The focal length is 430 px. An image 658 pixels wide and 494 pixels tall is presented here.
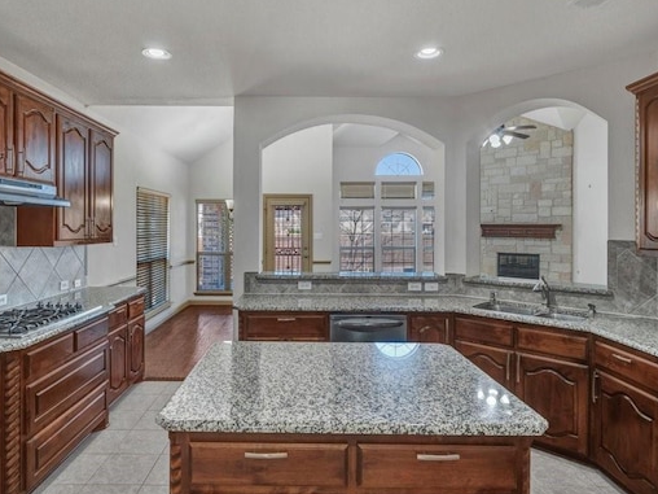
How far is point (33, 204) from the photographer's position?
8.16 ft

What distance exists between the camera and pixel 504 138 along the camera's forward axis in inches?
259

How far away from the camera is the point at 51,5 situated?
2140 mm

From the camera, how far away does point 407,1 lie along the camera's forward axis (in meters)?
2.23

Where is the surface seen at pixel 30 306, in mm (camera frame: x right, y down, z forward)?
(-2158, 431, 2937)

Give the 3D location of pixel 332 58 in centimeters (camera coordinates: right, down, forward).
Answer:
(2, -131, 297)

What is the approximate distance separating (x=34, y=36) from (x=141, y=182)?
3.16m

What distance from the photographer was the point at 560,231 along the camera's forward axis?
6.65m

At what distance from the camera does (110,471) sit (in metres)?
2.57

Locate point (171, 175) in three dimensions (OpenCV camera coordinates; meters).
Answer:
(-2.63, -1.19, 6.92)

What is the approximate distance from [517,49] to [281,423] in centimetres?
282

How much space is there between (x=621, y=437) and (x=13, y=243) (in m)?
4.02

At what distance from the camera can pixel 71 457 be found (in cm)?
270

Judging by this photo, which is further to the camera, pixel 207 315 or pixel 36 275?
pixel 207 315

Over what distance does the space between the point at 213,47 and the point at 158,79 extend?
867 millimetres

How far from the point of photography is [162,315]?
6.54 metres

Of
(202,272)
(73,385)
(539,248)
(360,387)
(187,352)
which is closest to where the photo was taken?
(360,387)

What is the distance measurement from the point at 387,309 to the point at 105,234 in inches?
97.5

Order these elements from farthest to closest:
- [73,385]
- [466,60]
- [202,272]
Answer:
1. [202,272]
2. [466,60]
3. [73,385]

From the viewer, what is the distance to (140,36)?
2.54 m

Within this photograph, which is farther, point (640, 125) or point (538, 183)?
point (538, 183)

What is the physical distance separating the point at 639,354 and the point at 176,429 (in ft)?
7.84

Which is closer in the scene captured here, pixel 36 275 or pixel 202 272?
pixel 36 275
